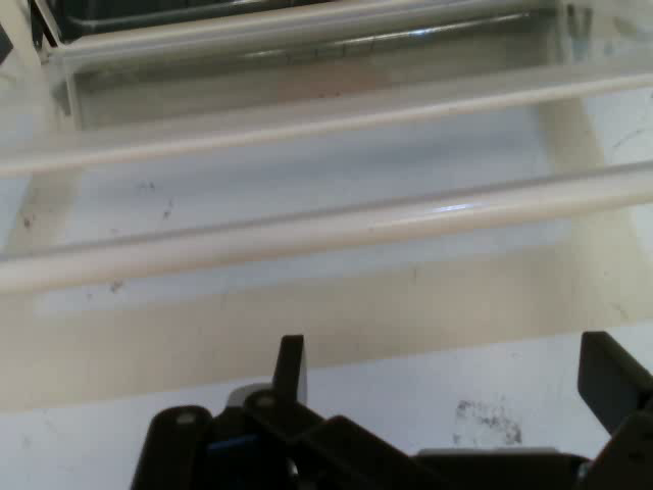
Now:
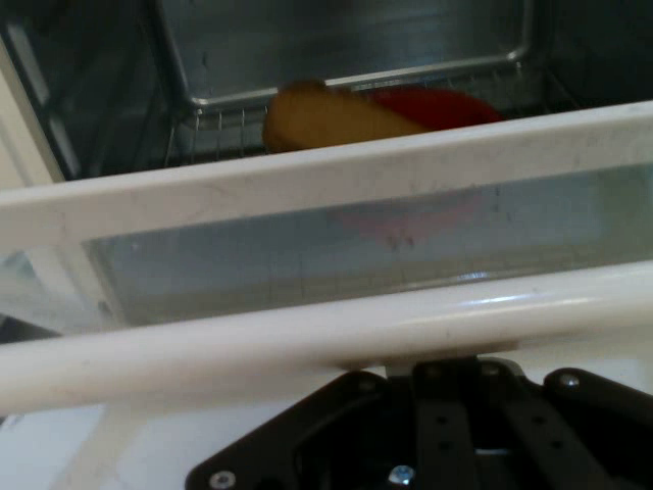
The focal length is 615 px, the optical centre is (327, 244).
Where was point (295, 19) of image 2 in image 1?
out of view
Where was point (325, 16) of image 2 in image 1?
out of view
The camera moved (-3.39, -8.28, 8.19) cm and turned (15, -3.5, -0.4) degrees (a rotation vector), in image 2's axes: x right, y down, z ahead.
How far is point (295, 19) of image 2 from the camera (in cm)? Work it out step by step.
Match in image 1: out of view, so can't triangulate
Depth ≈ 57.0 cm
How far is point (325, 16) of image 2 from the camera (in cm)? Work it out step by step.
Match in image 1: out of view, so can't triangulate
Depth ≈ 57.0 cm
